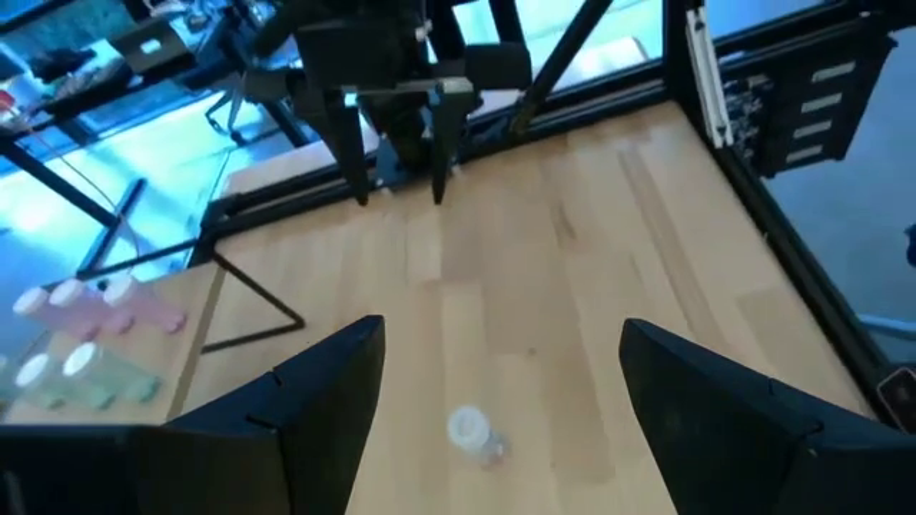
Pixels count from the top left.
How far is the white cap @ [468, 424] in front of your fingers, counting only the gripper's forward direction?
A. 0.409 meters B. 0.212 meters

B. 0.212 meters

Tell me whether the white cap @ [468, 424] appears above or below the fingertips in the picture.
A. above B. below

B. below

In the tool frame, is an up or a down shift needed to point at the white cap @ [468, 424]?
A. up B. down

B. down

